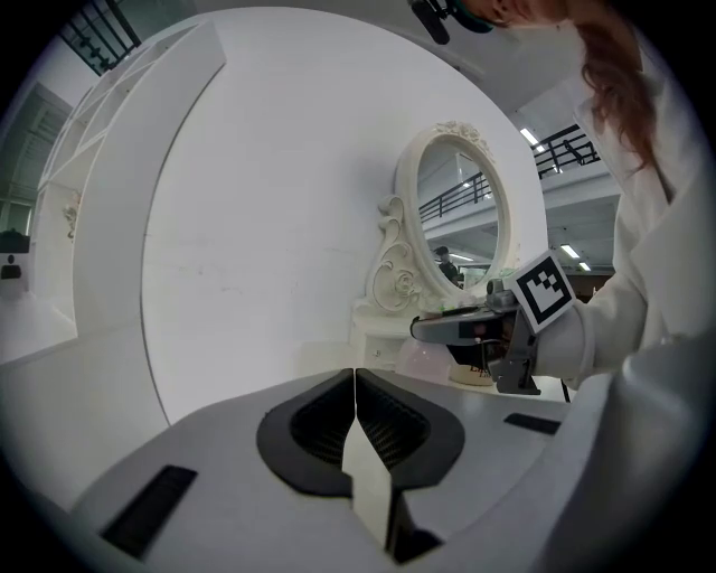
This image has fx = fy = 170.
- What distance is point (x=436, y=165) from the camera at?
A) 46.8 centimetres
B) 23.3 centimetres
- A
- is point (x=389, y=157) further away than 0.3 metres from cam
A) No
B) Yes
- B
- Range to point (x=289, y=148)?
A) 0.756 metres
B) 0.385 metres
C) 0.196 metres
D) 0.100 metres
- B
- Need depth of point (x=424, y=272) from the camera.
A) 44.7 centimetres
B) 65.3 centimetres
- A
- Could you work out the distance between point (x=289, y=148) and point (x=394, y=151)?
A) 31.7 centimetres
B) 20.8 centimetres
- A
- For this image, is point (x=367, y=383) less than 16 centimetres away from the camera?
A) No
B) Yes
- B
